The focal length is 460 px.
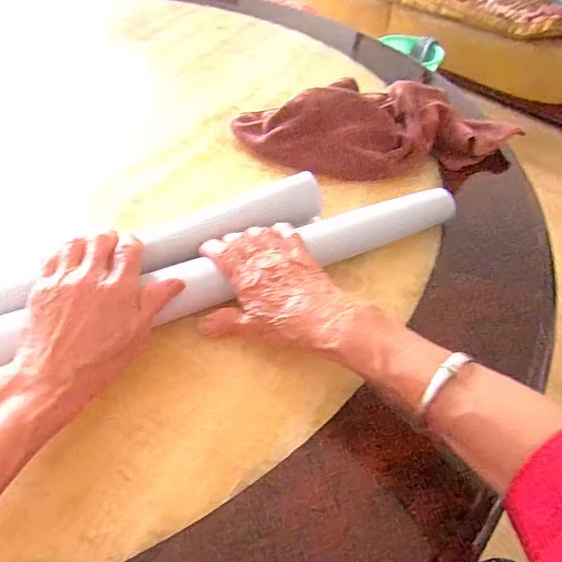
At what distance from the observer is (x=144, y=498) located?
0.975 feet

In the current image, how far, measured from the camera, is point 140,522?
28.7 centimetres

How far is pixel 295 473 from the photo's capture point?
1.029ft

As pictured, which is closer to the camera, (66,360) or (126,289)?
(66,360)

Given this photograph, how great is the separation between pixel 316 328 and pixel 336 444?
0.288ft

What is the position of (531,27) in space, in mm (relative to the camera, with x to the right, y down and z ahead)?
(1015, -1027, 1850)

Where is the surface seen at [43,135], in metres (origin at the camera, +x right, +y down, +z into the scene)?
(-0.326, -0.200, 0.629)

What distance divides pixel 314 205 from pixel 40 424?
0.302 metres

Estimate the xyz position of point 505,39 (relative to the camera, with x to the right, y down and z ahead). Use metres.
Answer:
(0.990, -1.069, 2.018)

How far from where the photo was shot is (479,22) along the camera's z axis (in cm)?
203.3

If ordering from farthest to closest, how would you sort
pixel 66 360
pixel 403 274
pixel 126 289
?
pixel 403 274 > pixel 126 289 > pixel 66 360

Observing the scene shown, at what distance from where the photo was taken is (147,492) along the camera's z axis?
0.300 meters

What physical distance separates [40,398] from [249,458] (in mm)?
140

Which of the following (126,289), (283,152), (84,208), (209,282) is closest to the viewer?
(126,289)

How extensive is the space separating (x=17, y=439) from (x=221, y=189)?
1.081 ft

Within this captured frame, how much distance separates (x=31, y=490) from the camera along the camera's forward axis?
0.294 metres

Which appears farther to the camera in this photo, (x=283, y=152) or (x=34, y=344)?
(x=283, y=152)

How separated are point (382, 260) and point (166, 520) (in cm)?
29.9

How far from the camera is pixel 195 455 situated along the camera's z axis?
1.045ft

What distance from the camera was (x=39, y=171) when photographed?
1.888 ft

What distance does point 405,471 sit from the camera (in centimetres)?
32.7

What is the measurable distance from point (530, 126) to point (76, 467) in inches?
99.65

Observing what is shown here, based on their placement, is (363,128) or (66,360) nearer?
(66,360)
